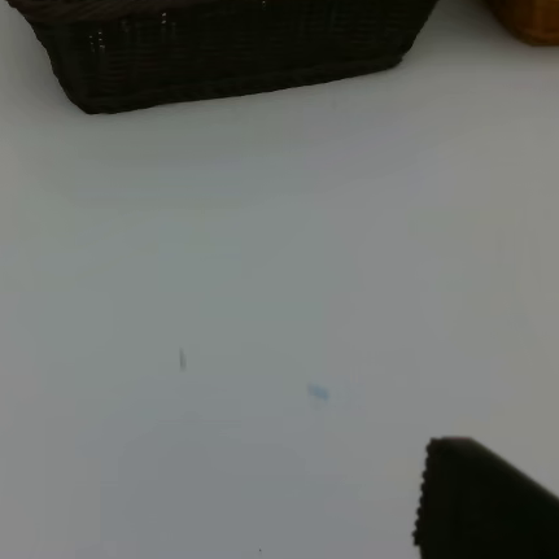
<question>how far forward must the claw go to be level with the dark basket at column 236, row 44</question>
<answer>437 mm.</answer>
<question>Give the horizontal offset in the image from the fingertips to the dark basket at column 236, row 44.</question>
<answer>It comes to 46 mm right.</answer>
